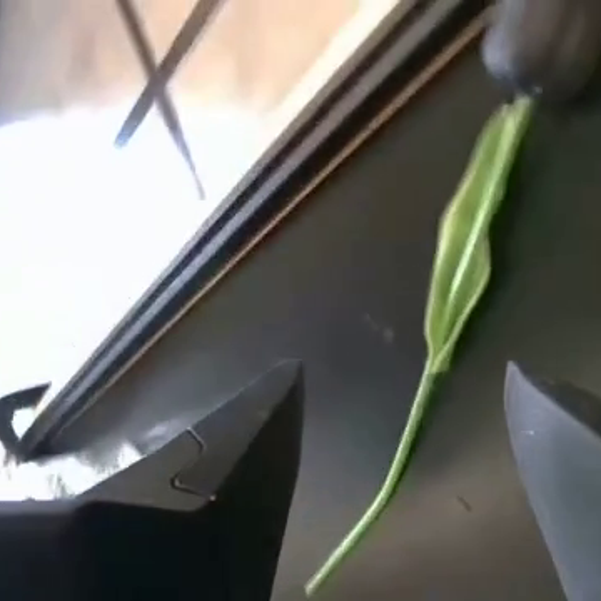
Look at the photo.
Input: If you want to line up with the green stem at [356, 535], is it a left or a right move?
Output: Left.
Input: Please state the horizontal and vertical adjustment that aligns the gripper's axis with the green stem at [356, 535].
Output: Left 15 millimeters / down 162 millimeters.
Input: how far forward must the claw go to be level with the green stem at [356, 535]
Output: Roughly 127 millimeters.
